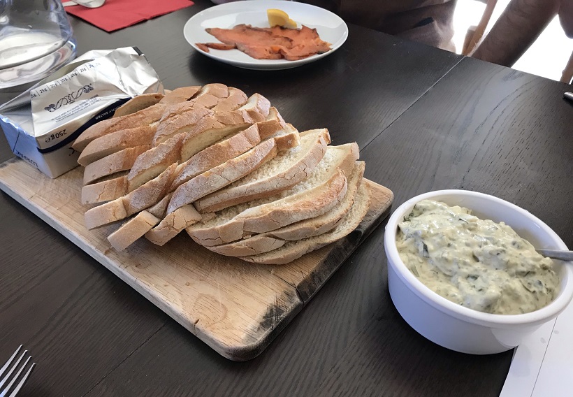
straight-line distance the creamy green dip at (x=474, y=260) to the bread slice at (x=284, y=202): 15 cm.
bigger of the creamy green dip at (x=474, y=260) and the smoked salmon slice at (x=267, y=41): The smoked salmon slice.
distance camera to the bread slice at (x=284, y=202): 49 cm.
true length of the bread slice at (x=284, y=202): 13 cm.
